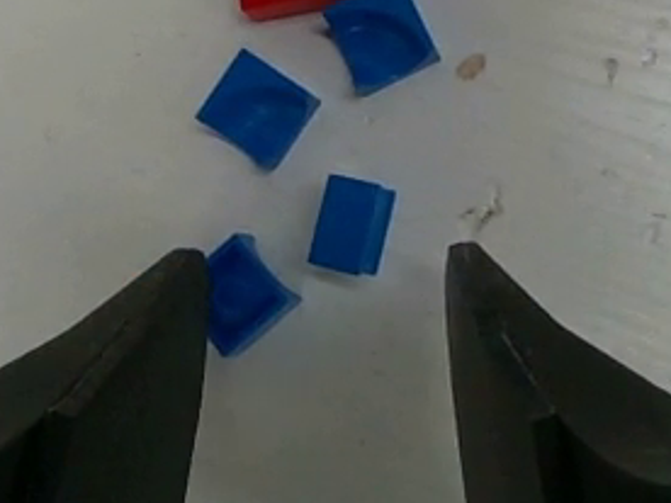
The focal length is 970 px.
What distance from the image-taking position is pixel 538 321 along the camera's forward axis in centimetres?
10.9

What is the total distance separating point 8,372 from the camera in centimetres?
9.8

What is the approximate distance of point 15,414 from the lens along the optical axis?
0.087 m

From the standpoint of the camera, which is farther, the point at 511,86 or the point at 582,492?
the point at 511,86

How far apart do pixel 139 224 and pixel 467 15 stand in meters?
0.073

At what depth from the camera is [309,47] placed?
178 millimetres

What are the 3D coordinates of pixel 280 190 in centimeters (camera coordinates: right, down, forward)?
(-1.0, -1.2, 17.9)

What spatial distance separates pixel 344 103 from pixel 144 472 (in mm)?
86

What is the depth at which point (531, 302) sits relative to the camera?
0.382ft

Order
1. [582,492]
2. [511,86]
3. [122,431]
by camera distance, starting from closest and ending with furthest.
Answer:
[582,492] → [122,431] → [511,86]

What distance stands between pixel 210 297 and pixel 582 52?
79mm

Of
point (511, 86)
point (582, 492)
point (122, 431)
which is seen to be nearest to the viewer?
point (582, 492)

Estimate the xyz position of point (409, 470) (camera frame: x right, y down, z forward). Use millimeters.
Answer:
(13, 38, 173)

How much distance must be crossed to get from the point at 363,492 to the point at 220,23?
0.297 ft

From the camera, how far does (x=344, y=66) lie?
0.579 feet

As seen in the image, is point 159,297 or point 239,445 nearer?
point 159,297

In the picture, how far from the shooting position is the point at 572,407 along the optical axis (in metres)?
0.085

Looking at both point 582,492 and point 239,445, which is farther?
point 239,445

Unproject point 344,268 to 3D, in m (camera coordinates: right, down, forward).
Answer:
(0.001, 0.003, 0.163)

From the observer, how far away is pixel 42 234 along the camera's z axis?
190 millimetres

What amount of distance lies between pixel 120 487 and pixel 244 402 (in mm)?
79

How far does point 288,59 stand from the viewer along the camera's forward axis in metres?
0.179

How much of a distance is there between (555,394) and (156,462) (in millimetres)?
53
